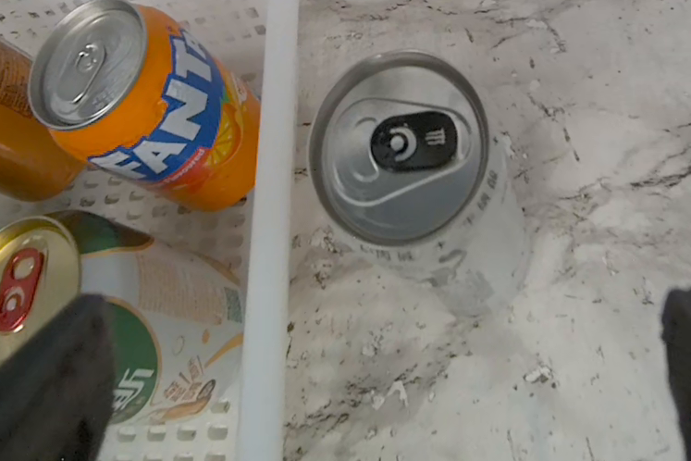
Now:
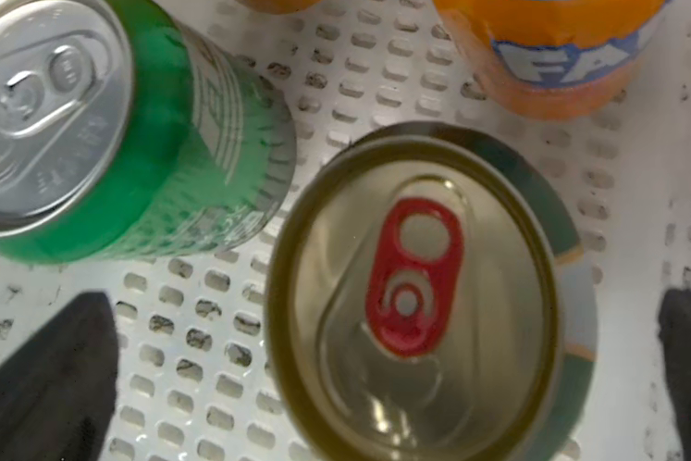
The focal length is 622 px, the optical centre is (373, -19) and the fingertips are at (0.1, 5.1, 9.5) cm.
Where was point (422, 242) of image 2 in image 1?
[22, 270]
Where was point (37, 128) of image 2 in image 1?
out of view
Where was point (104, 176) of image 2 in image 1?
out of view
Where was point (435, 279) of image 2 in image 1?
[26, 286]
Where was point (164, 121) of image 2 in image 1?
out of view
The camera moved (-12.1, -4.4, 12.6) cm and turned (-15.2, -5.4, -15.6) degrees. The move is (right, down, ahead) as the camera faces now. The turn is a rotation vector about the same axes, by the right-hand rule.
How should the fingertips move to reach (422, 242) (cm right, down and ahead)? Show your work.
Same point in image 1: (22, 270)
Lens distortion: small
Without the rotation = (22, 270) rotated by (15.2, 5.4, 15.6) degrees = (78, -3)
Shift in x = 78 − 422 = -344 px
Pixels from centre = 78 − 373 = -295 px
Depth = (focal length × move right − pixels from centre × move ahead) ÷ shift = (622 × (-12.1) − (-295) × 12.6) ÷ (-344) = (-7526.2 − (-3717)) ÷ (-344) = -3809.2 ÷ (-344) = 11.1 cm
Right of the camera ≈ 0.9 cm
Down from the camera ≈ 4.3 cm
From the fingertips = (right, down, depth) − fingertips = (0.9, 4.3, 11.1) − (0.1, 5.1, 9.5) = (0.8, -0.8, 1.6) cm
Between the fingers? no
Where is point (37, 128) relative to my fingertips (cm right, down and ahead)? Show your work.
Same point in image 1: out of view, so can't triangulate
Depth ≈ 13.4 cm
Right of the camera ≈ -7.3 cm
Down from the camera ≈ 3.0 cm
From the fingertips = (right, down, depth) − fingertips = (-7.3, 3.0, 13.4) − (0.1, 5.1, 9.5) = (-7.4, -2.1, 3.9) cm
Between the fingers? no
